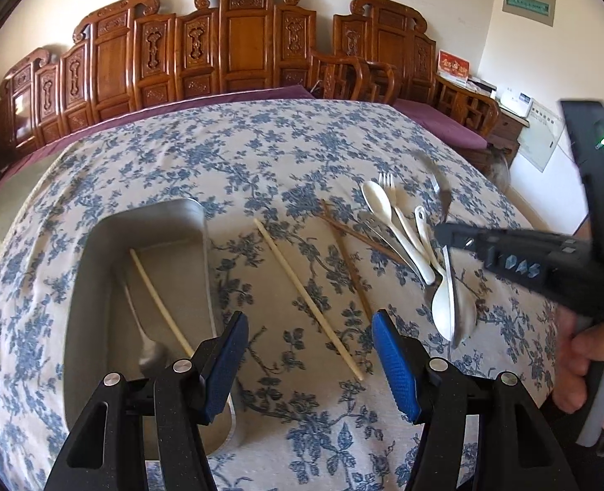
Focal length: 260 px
Looking at this photo, what's the depth of the dark chopsticks @ <349, 255>?
Options: 0.257 m | 0.118 m
0.257 m
At what distance from the camera does the metal spoon @ <147, 342> appear?
Options: 0.172 m | 0.094 m | 0.315 m | 0.052 m
0.172 m
Can you estimate how far the metal spoon @ <147, 342> is from the metal tray @ <149, 266>?
Options: 0.081 m | 0.044 m | 0.023 m
0.081 m
What's the as-the-crow-flies distance from the pale chopstick @ <159, 301> to the dark chopsticks @ <349, 255>?
Options: 0.189 m | 0.056 m | 0.103 m | 0.346 m
0.189 m
How far does the metal tray @ <149, 266> lie from the point of view of this shot?
Options: 0.223 m | 0.139 m
0.223 m
